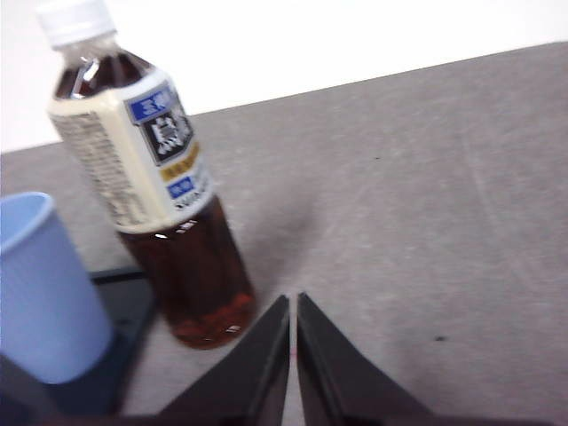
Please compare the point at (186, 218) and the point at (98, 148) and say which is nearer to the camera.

Comparing the point at (186, 218) with the point at (98, 148), the nearer to the camera is the point at (98, 148).

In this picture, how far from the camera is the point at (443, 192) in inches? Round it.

From the lens, the point at (443, 192) is about 14 in away.

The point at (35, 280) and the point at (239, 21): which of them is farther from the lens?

Comparing the point at (239, 21) and the point at (35, 280), the more distant object is the point at (239, 21).

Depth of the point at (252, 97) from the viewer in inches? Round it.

The distance between the camera and the point at (252, 97) comes out to 27 in.

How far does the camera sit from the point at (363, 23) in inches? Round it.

The point at (363, 23) is at a depth of 25 in.

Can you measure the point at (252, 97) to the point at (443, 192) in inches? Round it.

The actual distance between the point at (252, 97) and the point at (443, 192) is close to 17 in.

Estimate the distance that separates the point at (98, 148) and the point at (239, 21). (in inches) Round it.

The distance separating the point at (98, 148) and the point at (239, 21) is roughly 20 in.

